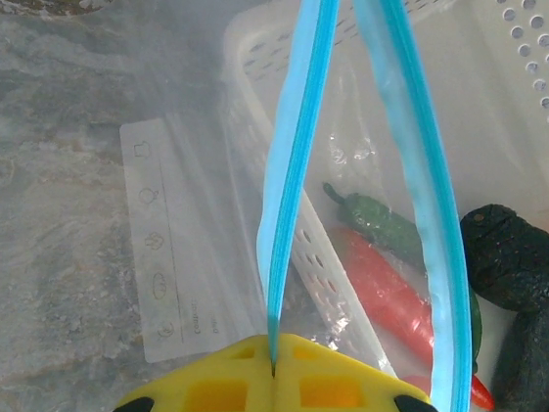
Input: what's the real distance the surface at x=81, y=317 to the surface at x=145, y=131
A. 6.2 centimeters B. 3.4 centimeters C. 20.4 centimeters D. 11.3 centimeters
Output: D. 11.3 centimeters
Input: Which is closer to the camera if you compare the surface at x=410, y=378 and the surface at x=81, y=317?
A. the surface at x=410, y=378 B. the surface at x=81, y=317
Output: B. the surface at x=81, y=317
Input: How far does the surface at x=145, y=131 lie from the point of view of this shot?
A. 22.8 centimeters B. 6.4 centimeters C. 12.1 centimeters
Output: A. 22.8 centimeters
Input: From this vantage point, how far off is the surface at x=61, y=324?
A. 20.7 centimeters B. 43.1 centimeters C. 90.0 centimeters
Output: A. 20.7 centimeters
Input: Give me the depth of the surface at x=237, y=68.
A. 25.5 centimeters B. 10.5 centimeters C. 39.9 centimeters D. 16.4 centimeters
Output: D. 16.4 centimeters
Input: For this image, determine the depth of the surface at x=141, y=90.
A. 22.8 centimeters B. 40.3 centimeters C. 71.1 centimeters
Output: A. 22.8 centimeters
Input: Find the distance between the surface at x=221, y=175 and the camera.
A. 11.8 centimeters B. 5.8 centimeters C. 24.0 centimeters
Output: C. 24.0 centimeters
